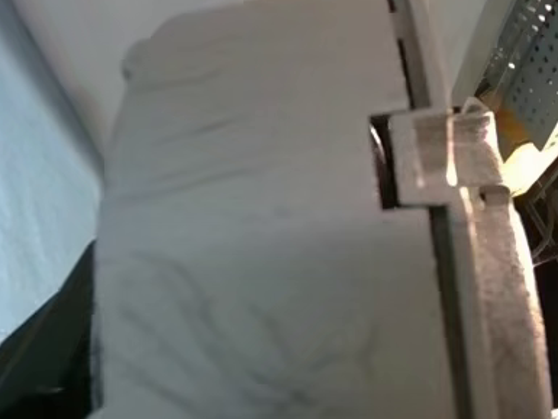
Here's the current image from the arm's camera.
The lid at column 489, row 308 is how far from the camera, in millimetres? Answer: 60 millimetres.
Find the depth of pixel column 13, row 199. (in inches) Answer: 24.2 inches.
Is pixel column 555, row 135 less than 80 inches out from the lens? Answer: Yep.
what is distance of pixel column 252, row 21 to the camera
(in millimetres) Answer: 76 millimetres.
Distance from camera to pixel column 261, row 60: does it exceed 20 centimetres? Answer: Nope.
